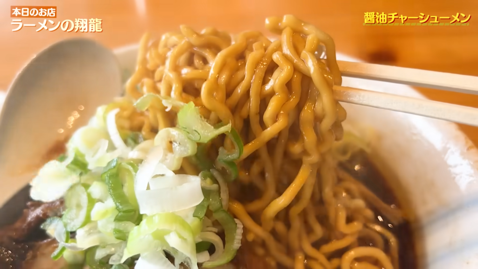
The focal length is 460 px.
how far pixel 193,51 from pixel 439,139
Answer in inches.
Around 4 in.
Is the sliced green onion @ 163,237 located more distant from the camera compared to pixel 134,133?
Nope.
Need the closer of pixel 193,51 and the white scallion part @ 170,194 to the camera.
The white scallion part @ 170,194.
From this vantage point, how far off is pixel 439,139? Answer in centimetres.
Around 19 cm.
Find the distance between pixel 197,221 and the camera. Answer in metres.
Around 0.16 m.
